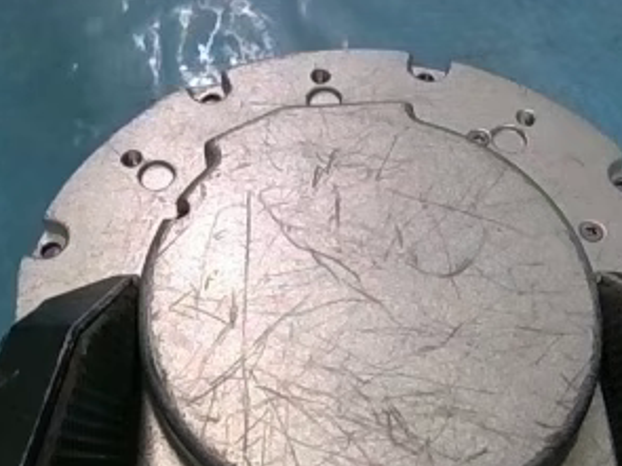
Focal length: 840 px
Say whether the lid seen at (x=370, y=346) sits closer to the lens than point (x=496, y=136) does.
yes
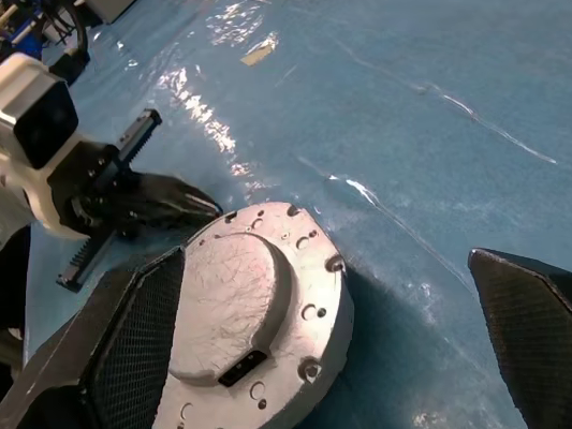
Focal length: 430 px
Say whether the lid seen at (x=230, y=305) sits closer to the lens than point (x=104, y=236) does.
yes
